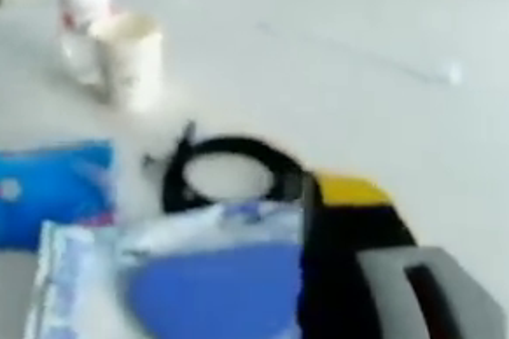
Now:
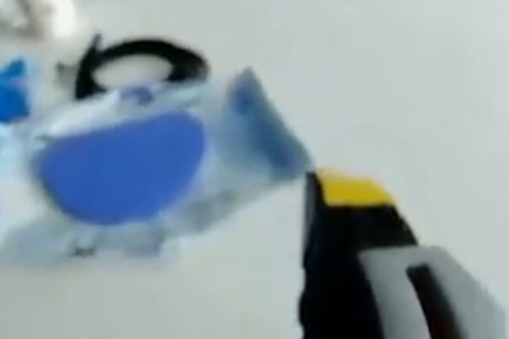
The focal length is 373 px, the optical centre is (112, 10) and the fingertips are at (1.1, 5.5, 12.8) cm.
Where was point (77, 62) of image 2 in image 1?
[168, 156]
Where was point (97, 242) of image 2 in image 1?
out of view
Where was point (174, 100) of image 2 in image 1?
[283, 224]
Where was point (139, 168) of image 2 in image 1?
[247, 303]
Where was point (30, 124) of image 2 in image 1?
[116, 232]
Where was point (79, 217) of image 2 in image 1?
out of view
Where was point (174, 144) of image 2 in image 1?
[281, 273]
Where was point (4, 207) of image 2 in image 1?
[84, 330]
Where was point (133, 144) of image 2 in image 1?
[238, 270]
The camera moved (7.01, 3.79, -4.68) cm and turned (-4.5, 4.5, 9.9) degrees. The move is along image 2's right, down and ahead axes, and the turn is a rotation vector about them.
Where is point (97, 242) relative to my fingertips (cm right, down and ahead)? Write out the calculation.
Match in image 1: out of view, so can't triangulate
Estimated depth: about 17.3 cm
Right of the camera: about -0.8 cm
Down from the camera: about 12.5 cm
Offset = (right, down, depth) - fingertips = (-0.8, 12.5, 17.3) - (1.1, 5.5, 12.8) = (-1.9, 7.0, 4.5) cm
Between the fingers? no
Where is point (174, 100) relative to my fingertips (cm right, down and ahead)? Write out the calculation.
Match in image 1: (283, 224)
Lens distortion: too large to triangulate
Estimated depth: about 25.8 cm
Right of the camera: about 4.4 cm
Down from the camera: about 6.4 cm
Offset = (right, down, depth) - fingertips = (4.4, 6.4, 25.8) - (1.1, 5.5, 12.8) = (3.3, 0.9, 13.0) cm
Between the fingers? no
